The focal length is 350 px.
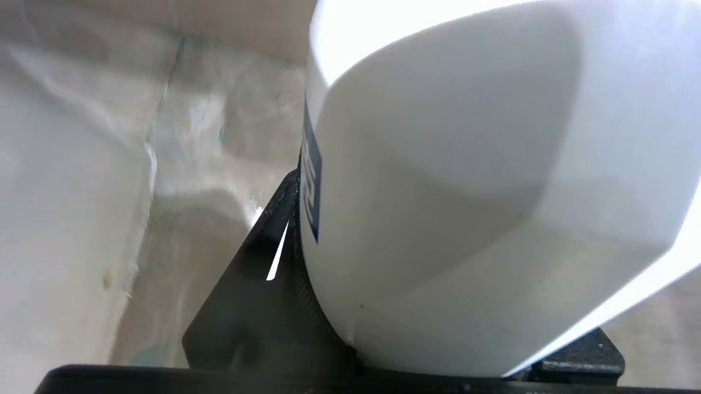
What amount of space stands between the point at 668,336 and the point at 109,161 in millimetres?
587

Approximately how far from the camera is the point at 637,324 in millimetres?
352

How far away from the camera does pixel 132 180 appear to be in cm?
33.7

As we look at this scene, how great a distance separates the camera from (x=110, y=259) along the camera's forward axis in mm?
298

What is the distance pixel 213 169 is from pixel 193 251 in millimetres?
90

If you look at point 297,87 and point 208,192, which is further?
point 297,87

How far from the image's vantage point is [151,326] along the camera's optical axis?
291 mm

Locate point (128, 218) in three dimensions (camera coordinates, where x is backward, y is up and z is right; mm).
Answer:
(-318, -19, -201)

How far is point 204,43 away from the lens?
1.401 feet

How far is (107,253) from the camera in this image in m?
0.30

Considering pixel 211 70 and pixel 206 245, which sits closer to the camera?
pixel 206 245

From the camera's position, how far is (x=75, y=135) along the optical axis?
34.1 cm

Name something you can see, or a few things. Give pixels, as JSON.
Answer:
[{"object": "cleaner", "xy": [465, 192]}]

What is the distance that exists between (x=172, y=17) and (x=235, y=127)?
0.14 metres

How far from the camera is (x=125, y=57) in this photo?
39.7 cm

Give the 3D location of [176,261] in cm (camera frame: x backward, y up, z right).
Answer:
(-31.9, -5.8, -15.8)

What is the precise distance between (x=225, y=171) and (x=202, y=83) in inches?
4.78
